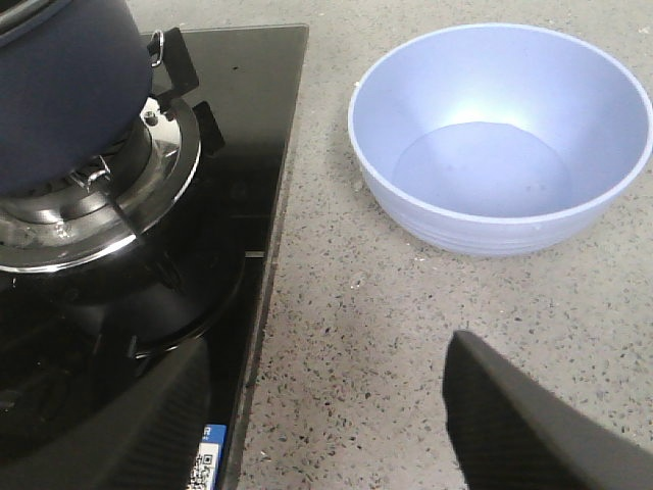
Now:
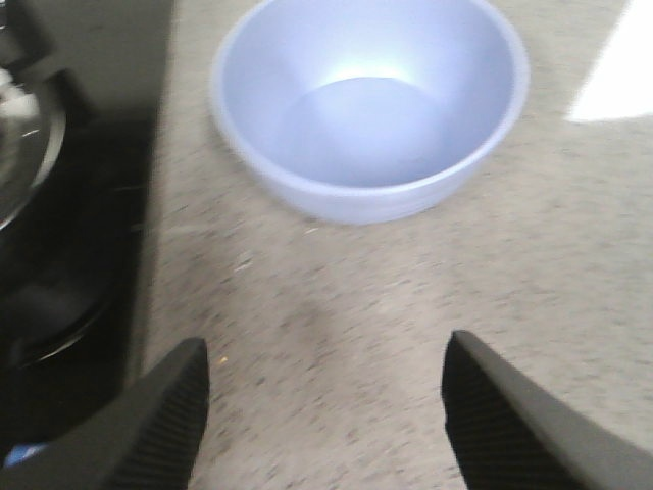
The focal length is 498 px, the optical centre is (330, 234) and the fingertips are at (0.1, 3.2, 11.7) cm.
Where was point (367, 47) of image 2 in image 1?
[487, 95]
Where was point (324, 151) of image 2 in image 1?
[439, 186]
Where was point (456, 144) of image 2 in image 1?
[576, 190]
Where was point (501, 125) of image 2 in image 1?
[629, 175]
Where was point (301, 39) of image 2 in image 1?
[425, 84]
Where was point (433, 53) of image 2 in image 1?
[553, 103]
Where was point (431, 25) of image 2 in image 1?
[554, 76]
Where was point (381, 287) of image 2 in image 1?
[490, 322]
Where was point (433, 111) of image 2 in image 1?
[550, 159]
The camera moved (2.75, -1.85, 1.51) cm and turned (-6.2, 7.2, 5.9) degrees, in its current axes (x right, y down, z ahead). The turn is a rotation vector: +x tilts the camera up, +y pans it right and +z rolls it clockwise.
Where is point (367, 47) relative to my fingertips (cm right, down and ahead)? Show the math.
Same point in image 1: (487, 95)
Lens distortion: small
With the camera's turn undone = (487, 95) rotated by (6.2, -7.2, -5.9) degrees = (407, 27)
Parallax in x = 407 − 367 = 40 px
Pixels from centre = 407 − 330 = 77 px
Depth = (focal length × move right − pixels from centre × move ahead) / parallax = (498 × 2.75 − 77 × 1.51) / 40 = (1369.5 − 116.27) / 40 = 1253.23 / 40 = 31.3 cm
Right of the camera = (x − centre x) × depth / focal length = (367 − 330) × 31.3 / 498 = 2.3 cm
Down from the camera = (y − centre y) × depth / focal length = (47 − 234) × 31.3 / 498 = -11.8 cm
From the fingertips = (right, down, depth) − fingertips = (2.3, -11.8, 31.3) − (0.1, 3.2, 11.7) = (2.2, -15.0, 19.6) cm
Would the fingertips close on that exact spot? no
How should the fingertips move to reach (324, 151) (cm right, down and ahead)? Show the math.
Same point in image 1: (439, 186)
Lens distortion: small
With the camera's turn undone = (439, 186) rotated by (6.2, -7.2, -5.9) degrees = (368, 124)
Parallax in x = 368 − 324 = 44 px
Pixels from centre = 368 − 330 = 38 px
Depth = (focal length × move right − pixels from centre × move ahead) / parallax = (498 × 2.75 − 38 × 1.51) / 44 = (1369.5 − 57.38) / 44 = 1312.12 / 44 = 29.8 cm
Right of the camera = (x − centre x) × depth / focal length = (324 − 330) × 29.8 / 498 = -0.4 cm
Down from the camera = (y − centre y) × depth / focal length = (151 − 234) × 29.8 / 498 = -5.0 cm
From the fingertips = (right, down, depth) − fingertips = (-0.4, -5.0, 29.8) − (0.1, 3.2, 11.7) = (-0.5, -8.2, 18.1) cm
Would the fingertips close on that exact spot? no
